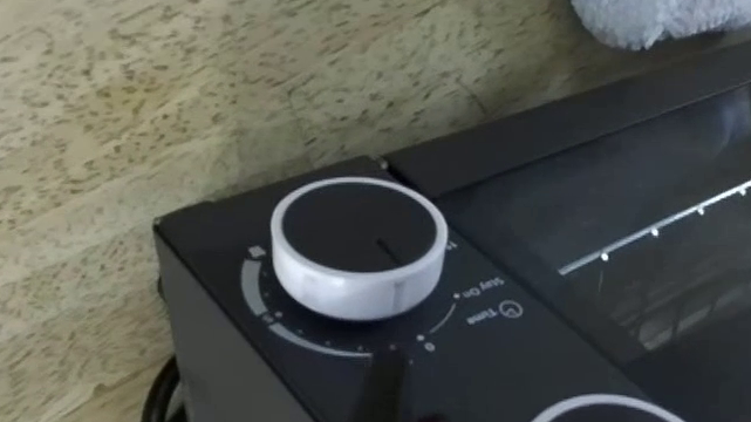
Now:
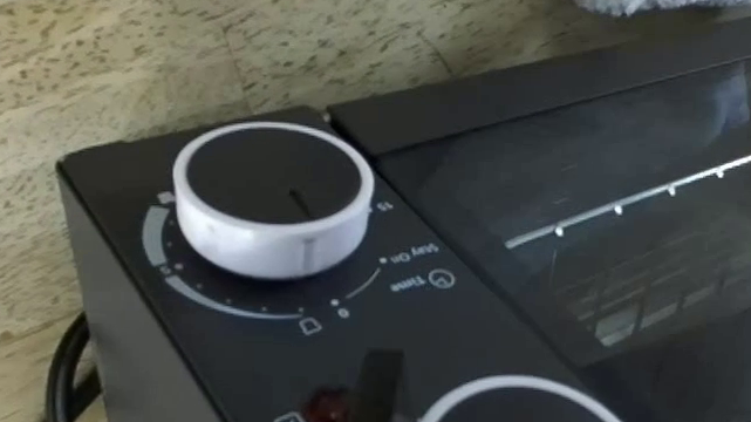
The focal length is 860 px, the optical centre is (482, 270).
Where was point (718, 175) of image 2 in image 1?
[741, 193]
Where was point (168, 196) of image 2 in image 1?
[259, 250]
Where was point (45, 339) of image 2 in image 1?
[133, 388]
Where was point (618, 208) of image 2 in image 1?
[654, 230]
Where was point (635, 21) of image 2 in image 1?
[650, 52]
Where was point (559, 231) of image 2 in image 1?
[604, 256]
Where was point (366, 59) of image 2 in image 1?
[411, 107]
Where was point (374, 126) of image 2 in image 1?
[429, 171]
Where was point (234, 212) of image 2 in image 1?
[331, 264]
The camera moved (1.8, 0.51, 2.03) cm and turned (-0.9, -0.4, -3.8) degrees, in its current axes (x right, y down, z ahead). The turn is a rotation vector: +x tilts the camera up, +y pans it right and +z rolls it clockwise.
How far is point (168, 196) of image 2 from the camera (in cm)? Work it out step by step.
Same point in image 1: (259, 250)
Lens distortion: small
With the camera's turn undone = (259, 250) rotated by (0.9, 0.4, 3.8) degrees = (268, 222)
Shift in x = 268 - 168 = 100 px
Pixels from centre = 268 - 482 = -214 px
Depth = (focal length * move right - pixels from centre * move ahead) / shift = (860 * 1.8 - (-214) * 2.03) / 100 = (1548 - (-434.42)) / 100 = 1982.42 / 100 = 19.8 cm
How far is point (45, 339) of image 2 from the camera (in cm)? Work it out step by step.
Same point in image 1: (133, 388)
Lens distortion: small
With the camera's turn undone = (133, 388) rotated by (0.9, 0.4, 3.8) degrees = (134, 351)
Shift in x = 134 - 45 = 89 px
Pixels from centre = 134 - 482 = -348 px
Depth = (focal length * move right - pixels from centre * move ahead) / shift = (860 * 1.8 - (-348) * 2.03) / 89 = (1548 - (-706.44)) / 89 = 2254.44 / 89 = 25.3 cm
